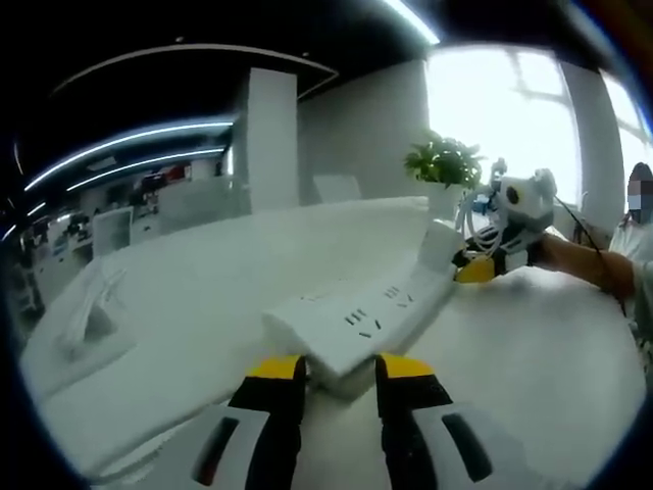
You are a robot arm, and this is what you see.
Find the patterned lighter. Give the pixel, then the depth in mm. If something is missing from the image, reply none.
none
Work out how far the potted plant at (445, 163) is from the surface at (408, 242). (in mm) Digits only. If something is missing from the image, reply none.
525
